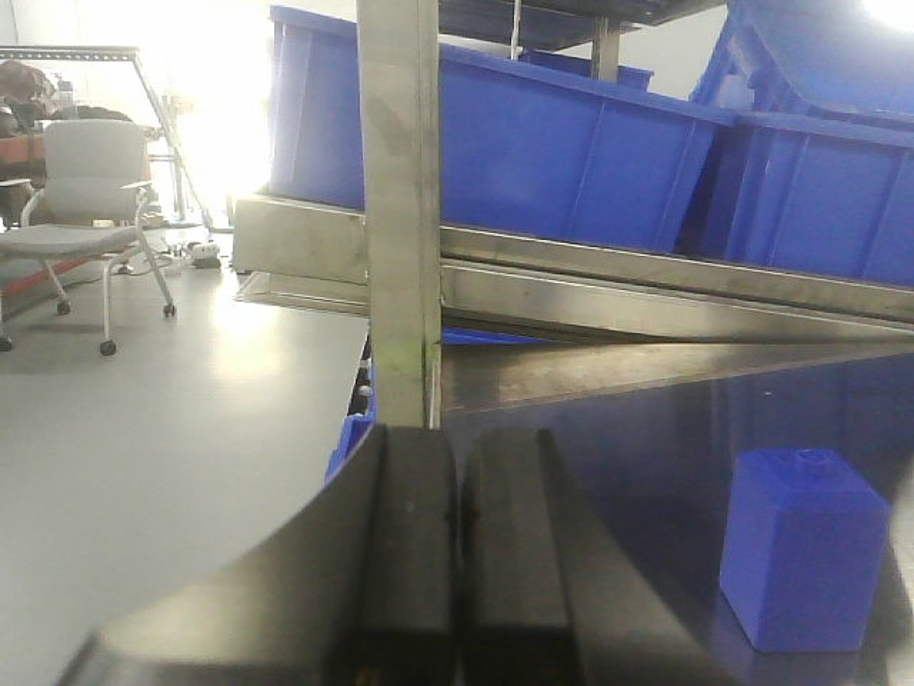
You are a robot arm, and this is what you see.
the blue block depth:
28 centimeters.
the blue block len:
8 centimeters.
